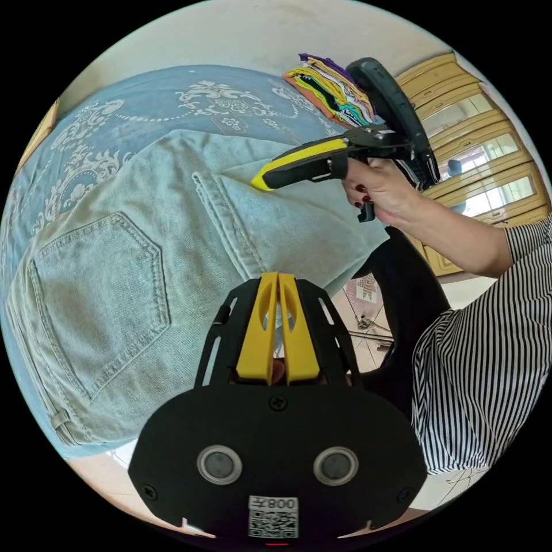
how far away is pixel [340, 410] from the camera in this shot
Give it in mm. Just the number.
43

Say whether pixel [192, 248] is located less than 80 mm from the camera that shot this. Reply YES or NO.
NO.

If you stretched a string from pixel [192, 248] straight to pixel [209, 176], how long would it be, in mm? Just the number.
111

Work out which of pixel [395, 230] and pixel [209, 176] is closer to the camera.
pixel [209, 176]

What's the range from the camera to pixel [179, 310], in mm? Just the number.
165

